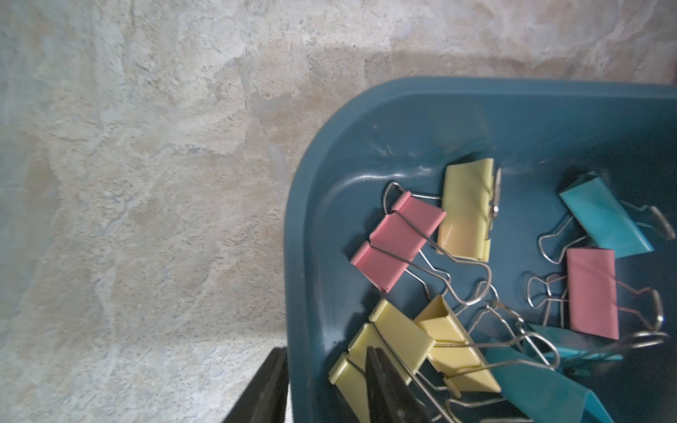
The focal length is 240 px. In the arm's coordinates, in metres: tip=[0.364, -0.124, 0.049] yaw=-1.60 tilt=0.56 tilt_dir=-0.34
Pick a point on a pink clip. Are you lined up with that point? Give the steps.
Pink clip: pixel (393, 237)
Going straight down, the gripper lands at: (322, 319)
Error right in the image ≈ 0.038 m
Error up in the image ≈ 0.041 m
Image right, in the arm's axes = (cos(yaw), sin(yaw)) = (cos(-1.60), sin(-1.60)) = (-0.029, -1.000)
Image up, in the arm's axes = (-sin(yaw), cos(yaw)) = (1.000, -0.029)
Move = error right × image right + error up × image up = 0.038 × (-0.029, -1.000) + 0.041 × (1.000, -0.029) = (0.040, -0.039) m
Target = tip + move = (0.364, -0.124) + (0.040, -0.039) = (0.404, -0.163) m
Length of the move = √(0.040² + (-0.039)²) = 0.056 m
Lined up (within 0.02 m)? 0.056 ≥ 0.02, so no
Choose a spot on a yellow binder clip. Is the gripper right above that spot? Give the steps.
Yellow binder clip: pixel (471, 192)
Going straight down, the gripper lands at: (322, 319)
Error right in the image ≈ 0.077 m
Error up in the image ≈ 0.063 m
Image right, in the arm's axes = (cos(yaw), sin(yaw)) = (cos(-1.60), sin(-1.60)) = (-0.029, -1.000)
Image up, in the arm's axes = (-sin(yaw), cos(yaw)) = (1.000, -0.029)
Move = error right × image right + error up × image up = 0.077 × (-0.029, -1.000) + 0.063 × (1.000, -0.029) = (0.061, -0.079) m
Target = tip + move = (0.364, -0.124) + (0.061, -0.079) = (0.425, -0.203) m
Length of the move = √(0.061² + (-0.079)²) = 0.100 m
Lined up (within 0.02 m)? 0.100 ≥ 0.02, so no
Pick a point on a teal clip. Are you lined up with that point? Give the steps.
Teal clip: pixel (546, 395)
Going straight down, the gripper lands at: (322, 319)
Error right in the image ≈ 0.104 m
Error up in the image ≈ -0.029 m
Image right, in the arm's axes = (cos(yaw), sin(yaw)) = (cos(-1.60), sin(-1.60)) = (-0.029, -1.000)
Image up, in the arm's axes = (-sin(yaw), cos(yaw)) = (1.000, -0.029)
Move = error right × image right + error up × image up = 0.104 × (-0.029, -1.000) + (-0.029) × (1.000, -0.029) = (-0.032, -0.103) m
Target = tip + move = (0.364, -0.124) + (-0.032, -0.103) = (0.332, -0.227) m
Length of the move = √((-0.032)² + (-0.103)²) = 0.108 m
Lined up (within 0.02 m)? 0.108 ≥ 0.02, so no
